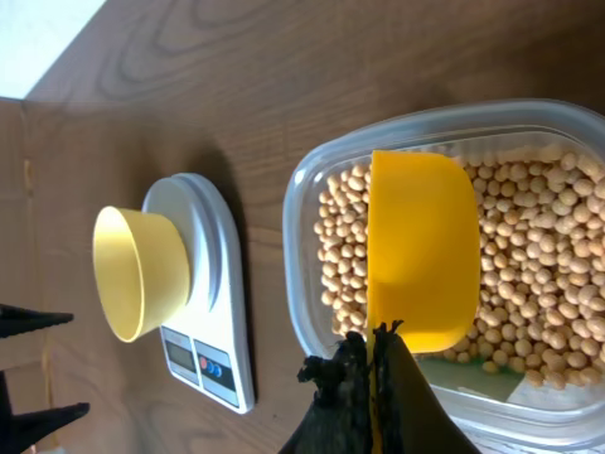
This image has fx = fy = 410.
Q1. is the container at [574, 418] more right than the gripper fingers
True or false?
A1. true

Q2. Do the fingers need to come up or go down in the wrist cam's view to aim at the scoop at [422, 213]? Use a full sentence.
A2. The gripper, to aim squarely at the scoop at [422, 213], must move in the image up.

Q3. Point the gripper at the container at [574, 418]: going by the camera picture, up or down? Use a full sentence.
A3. To point right at the container at [574, 418], the image-frame shift for the gripper is down.

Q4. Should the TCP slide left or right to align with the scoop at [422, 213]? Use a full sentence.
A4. From the hand's current position, the scoop at [422, 213] is to the right.

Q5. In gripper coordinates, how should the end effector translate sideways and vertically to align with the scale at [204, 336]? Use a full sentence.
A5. Move the gripper 5.8 inches to the left and 7.3 inches down.

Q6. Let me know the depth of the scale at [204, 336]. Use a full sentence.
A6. The camera is separated from the scale at [204, 336] by 15.2 inches.

